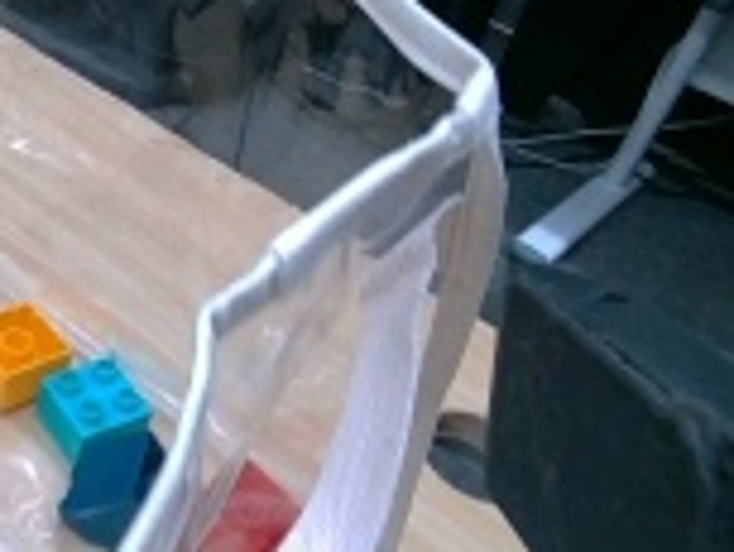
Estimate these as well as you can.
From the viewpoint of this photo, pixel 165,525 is 16.3 cm away.
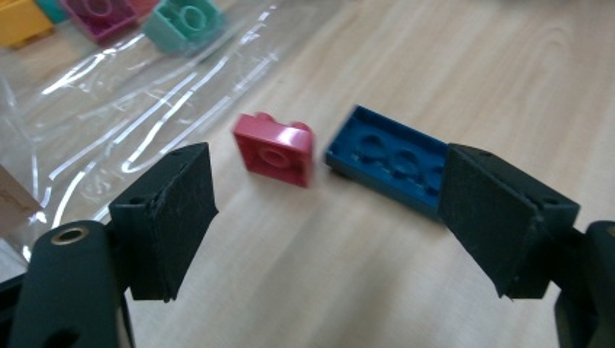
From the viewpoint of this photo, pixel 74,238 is 6.6 cm away.
